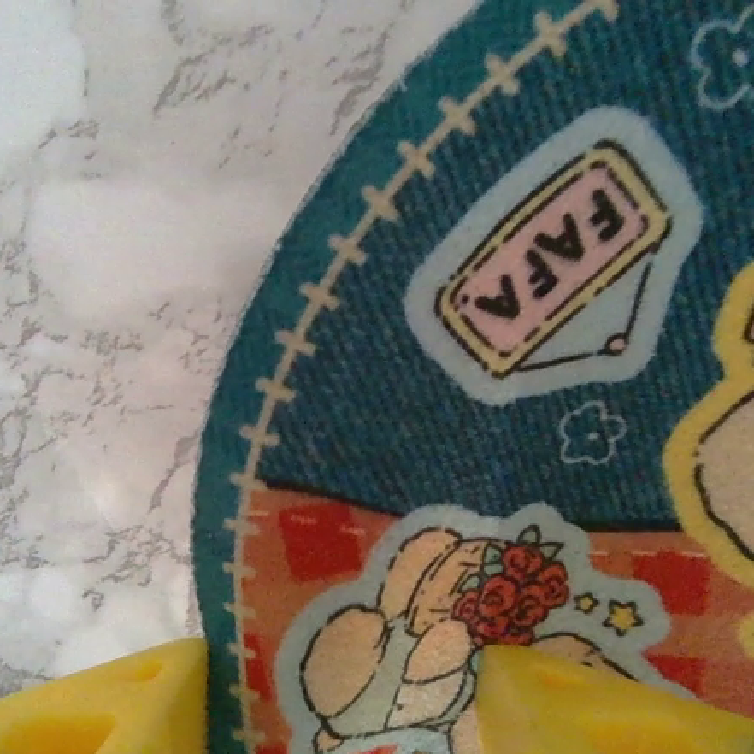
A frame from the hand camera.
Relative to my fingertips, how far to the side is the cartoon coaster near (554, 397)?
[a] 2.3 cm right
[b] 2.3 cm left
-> a
